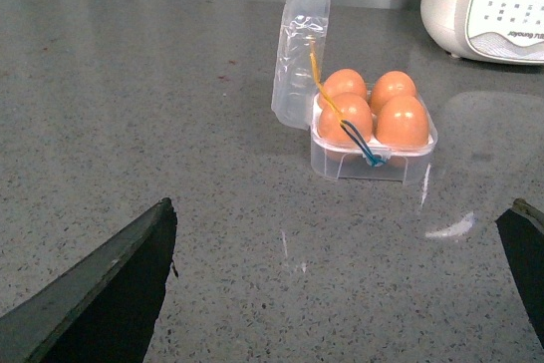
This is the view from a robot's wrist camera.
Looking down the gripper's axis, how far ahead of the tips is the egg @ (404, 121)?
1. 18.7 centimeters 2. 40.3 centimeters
1.
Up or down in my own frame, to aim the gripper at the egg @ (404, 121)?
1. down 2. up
1.
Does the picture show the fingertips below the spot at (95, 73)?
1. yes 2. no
1.
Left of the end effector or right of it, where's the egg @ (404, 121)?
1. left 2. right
2.
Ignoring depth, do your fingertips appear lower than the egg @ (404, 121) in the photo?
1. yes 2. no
1.
